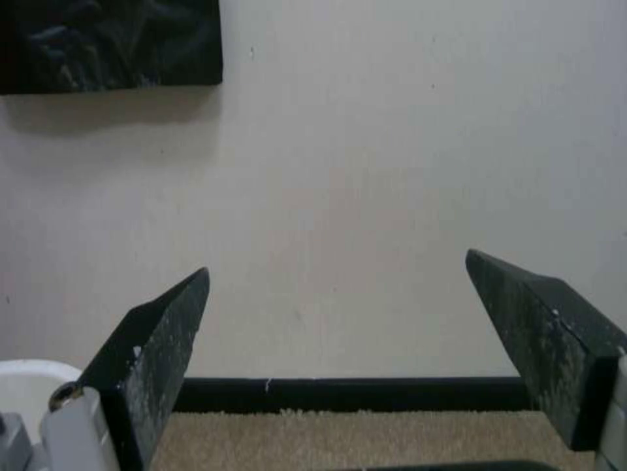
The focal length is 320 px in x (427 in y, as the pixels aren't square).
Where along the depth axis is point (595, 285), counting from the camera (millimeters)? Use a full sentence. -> Point (595, 285) is at a depth of 543 millimeters.
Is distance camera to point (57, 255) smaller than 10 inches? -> No
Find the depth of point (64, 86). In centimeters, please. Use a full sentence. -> From the lens, point (64, 86) is about 37.4 centimeters away.
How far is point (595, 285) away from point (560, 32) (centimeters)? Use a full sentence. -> The Euclidean distance from point (595, 285) to point (560, 32) measures 33.5 centimeters.
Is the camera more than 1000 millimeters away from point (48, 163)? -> No
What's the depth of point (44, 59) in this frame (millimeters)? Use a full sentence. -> In camera coordinates, point (44, 59) has a depth of 365 millimeters.
